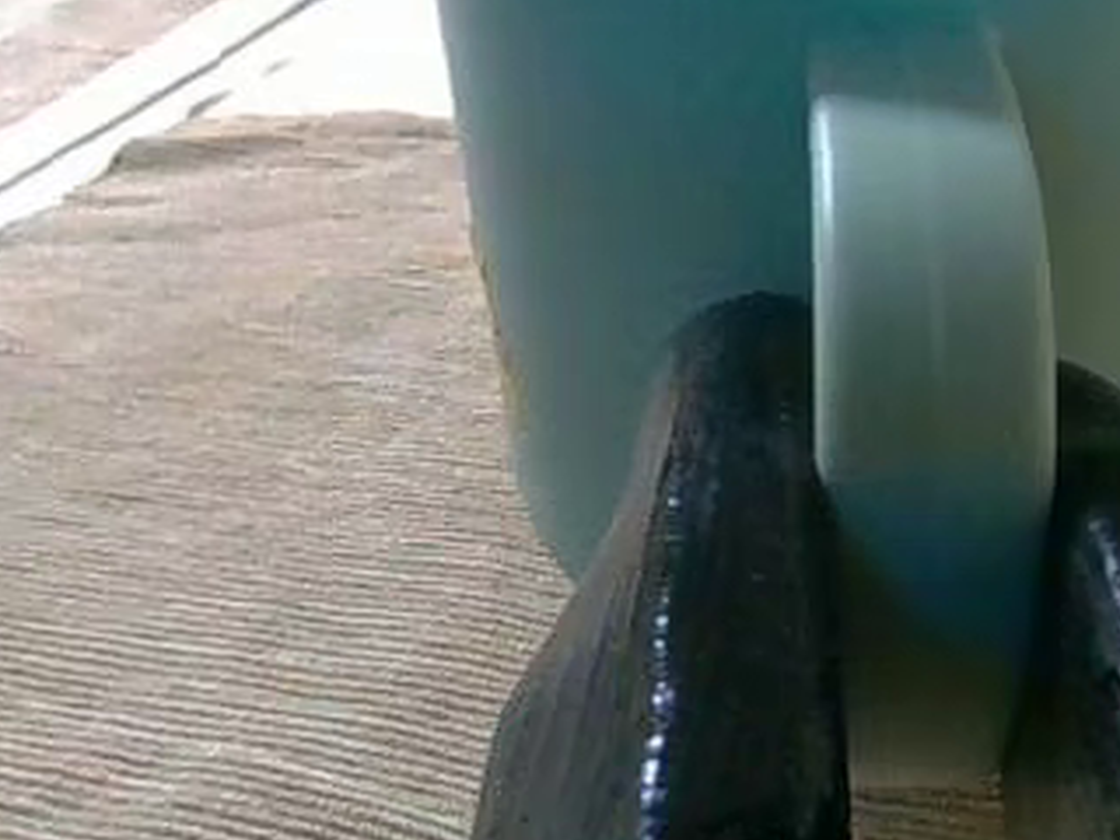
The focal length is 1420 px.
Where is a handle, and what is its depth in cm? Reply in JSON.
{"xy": [932, 285], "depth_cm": 7.0}
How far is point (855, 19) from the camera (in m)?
0.090
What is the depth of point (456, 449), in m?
0.181
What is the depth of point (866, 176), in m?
0.074
